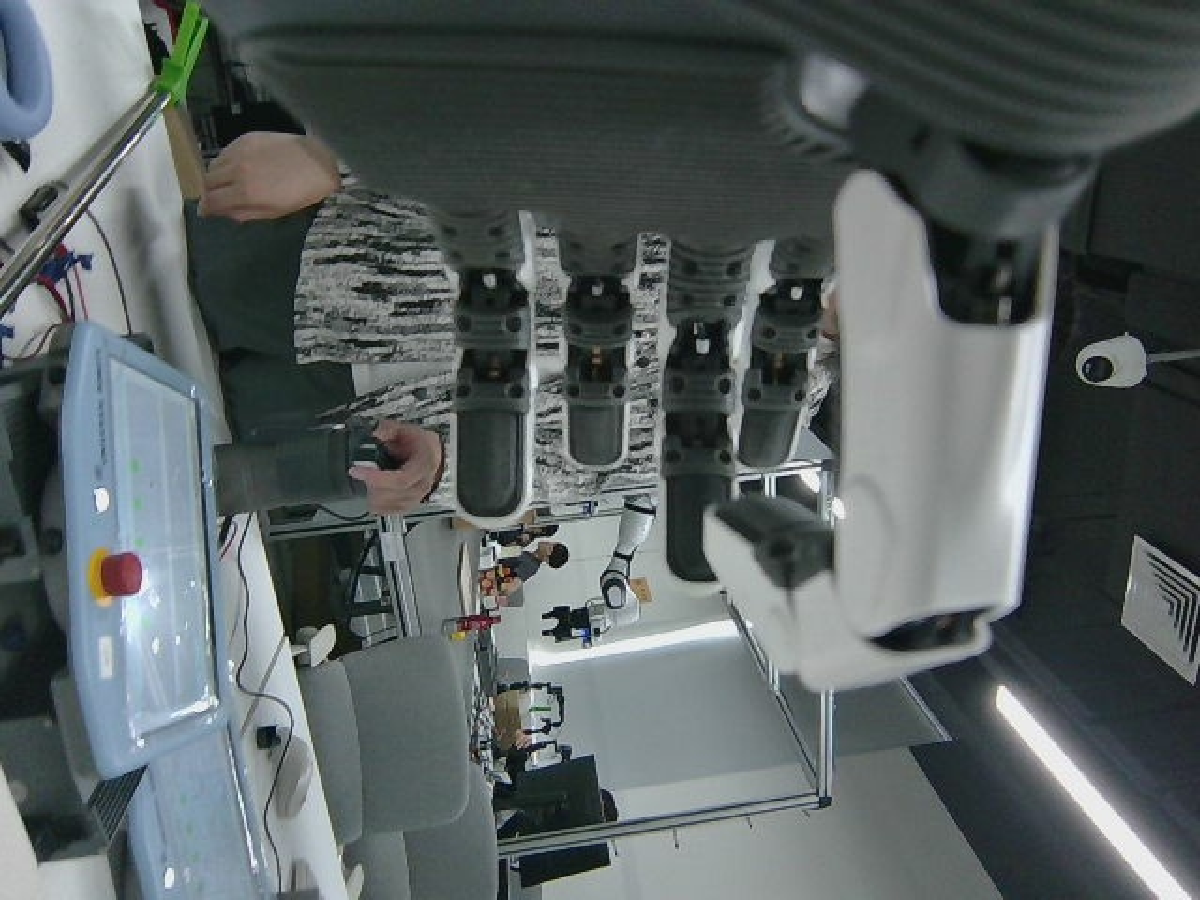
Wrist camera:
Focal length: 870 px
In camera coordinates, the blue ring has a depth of 20.6 in.
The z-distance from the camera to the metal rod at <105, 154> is 31.2 in.
